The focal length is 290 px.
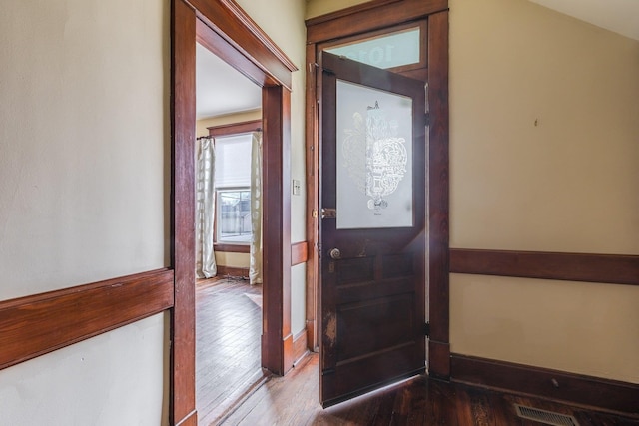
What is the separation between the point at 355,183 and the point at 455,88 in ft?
3.45

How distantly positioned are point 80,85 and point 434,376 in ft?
8.50

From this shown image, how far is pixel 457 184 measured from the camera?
211cm

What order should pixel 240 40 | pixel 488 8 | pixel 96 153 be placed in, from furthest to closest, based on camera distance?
1. pixel 488 8
2. pixel 240 40
3. pixel 96 153

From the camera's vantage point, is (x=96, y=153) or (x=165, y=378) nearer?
(x=96, y=153)

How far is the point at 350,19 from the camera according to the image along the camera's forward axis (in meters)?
2.38

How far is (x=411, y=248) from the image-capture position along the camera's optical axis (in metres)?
2.09

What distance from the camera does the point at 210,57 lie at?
3.21 meters

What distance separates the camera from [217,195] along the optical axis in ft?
17.7

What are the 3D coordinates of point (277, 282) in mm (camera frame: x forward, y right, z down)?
(2137, -318, 523)

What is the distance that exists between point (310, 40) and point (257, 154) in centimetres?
266

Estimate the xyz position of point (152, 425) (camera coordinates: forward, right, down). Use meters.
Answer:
(1.20, -0.70, 0.89)

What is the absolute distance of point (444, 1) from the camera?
6.92ft

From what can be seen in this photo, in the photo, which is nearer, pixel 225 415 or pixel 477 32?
pixel 225 415

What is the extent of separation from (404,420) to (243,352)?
1438 mm

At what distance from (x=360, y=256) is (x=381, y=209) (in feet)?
1.26

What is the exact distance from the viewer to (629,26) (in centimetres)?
168

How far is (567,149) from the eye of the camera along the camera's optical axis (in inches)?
73.2

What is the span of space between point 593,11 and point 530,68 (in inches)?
15.4

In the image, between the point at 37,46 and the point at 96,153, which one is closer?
the point at 37,46

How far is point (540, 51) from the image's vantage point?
1.92 meters

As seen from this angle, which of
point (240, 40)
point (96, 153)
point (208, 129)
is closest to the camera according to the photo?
point (96, 153)

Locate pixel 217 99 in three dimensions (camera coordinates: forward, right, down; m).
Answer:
(4.44, -1.59, -1.77)
